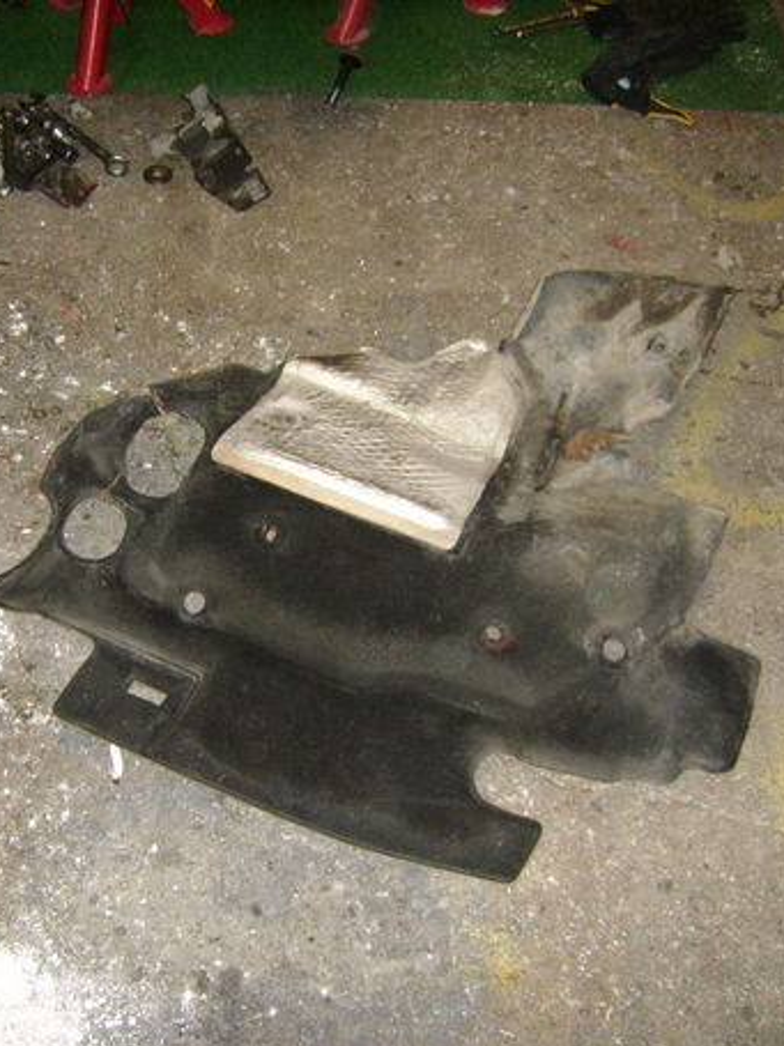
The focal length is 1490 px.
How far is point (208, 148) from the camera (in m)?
2.016
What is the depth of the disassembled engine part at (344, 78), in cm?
215.8
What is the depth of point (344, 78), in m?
2.143
